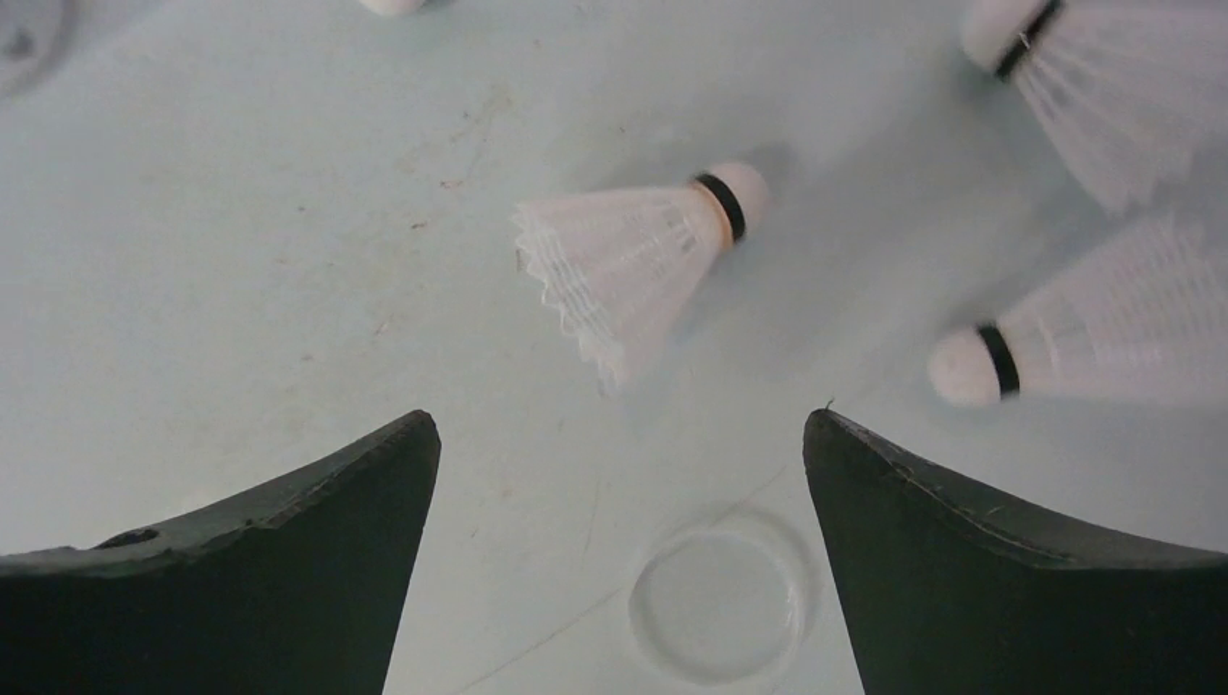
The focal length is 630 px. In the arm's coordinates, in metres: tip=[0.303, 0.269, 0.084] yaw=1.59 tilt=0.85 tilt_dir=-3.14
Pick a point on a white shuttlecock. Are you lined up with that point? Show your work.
White shuttlecock: at (642, 239)
Spot straight below the gripper: (615, 389)
Gap right in the picture ≈ 0.009 m
Gap up in the picture ≈ 0.051 m
Picture right, in the arm's axes = (cos(yaw), sin(yaw)) = (cos(1.59), sin(1.59)) = (-0.019, 1.000)
Picture up, in the arm's axes = (-sin(yaw), cos(yaw)) = (-1.000, -0.019)
Move = gap right × picture right + gap up × picture up = 0.009 × (-0.019, 1.000) + 0.051 × (-1.000, -0.019) = (-0.051, 0.008) m
New position = tip + move = (0.303, 0.269) + (-0.051, 0.008) = (0.252, 0.277) m
Distance to move = √((-0.051)² + 0.008²) = 0.052 m
Lined up (within 0.02 m)? 0.052 ≥ 0.02, so no
